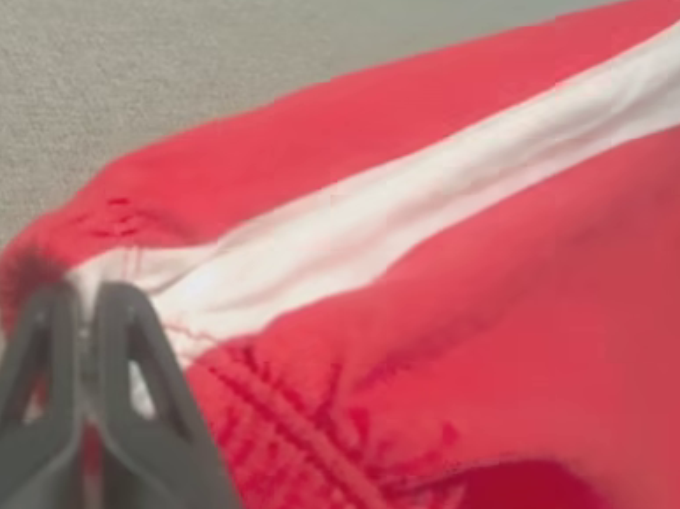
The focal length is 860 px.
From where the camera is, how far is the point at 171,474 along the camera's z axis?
0.250 feet

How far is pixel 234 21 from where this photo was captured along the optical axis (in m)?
0.348

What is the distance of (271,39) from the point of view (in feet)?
1.157

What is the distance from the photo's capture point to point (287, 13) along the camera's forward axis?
38.1 centimetres

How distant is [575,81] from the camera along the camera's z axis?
0.777ft

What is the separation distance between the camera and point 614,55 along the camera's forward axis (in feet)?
0.829

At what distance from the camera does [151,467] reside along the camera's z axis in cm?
7.7
